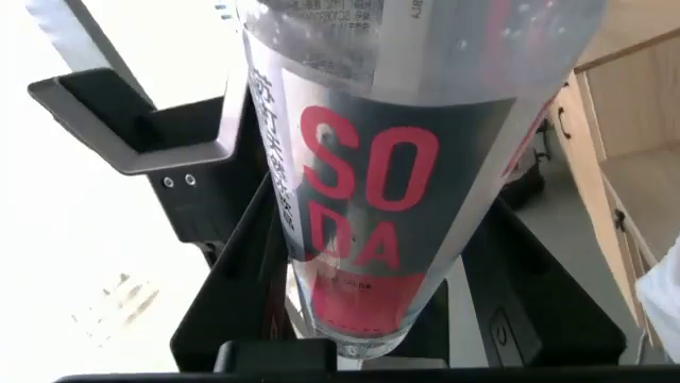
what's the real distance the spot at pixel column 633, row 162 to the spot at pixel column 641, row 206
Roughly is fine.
My estimate is 19 centimetres.

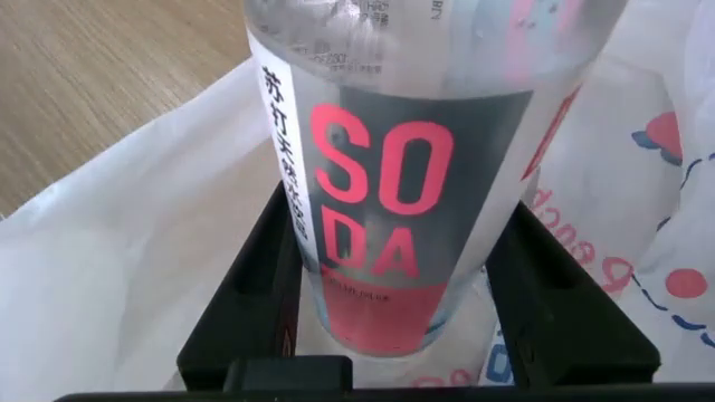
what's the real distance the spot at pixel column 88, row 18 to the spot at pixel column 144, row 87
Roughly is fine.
My estimate is 10 centimetres.

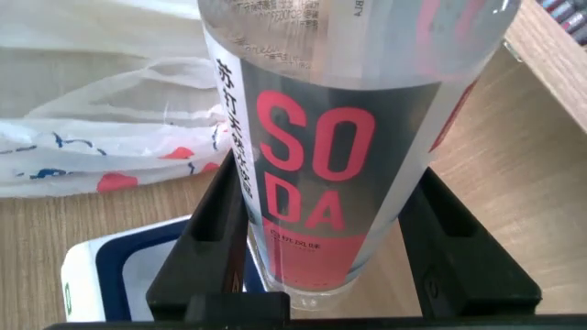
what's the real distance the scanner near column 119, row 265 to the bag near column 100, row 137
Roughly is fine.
My estimate is 8 centimetres.

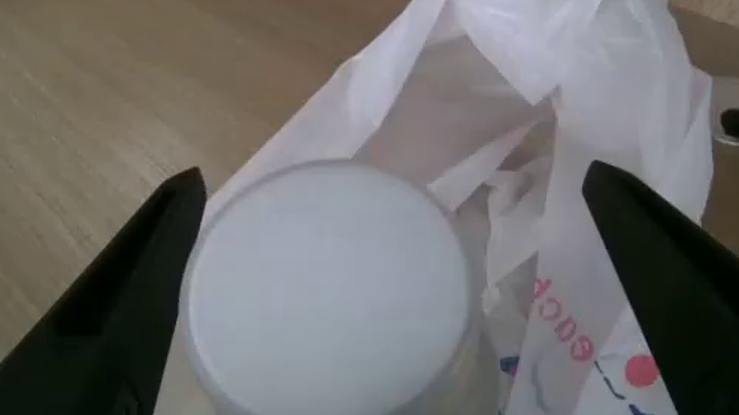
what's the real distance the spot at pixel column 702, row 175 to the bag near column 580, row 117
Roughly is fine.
My estimate is 7 centimetres.

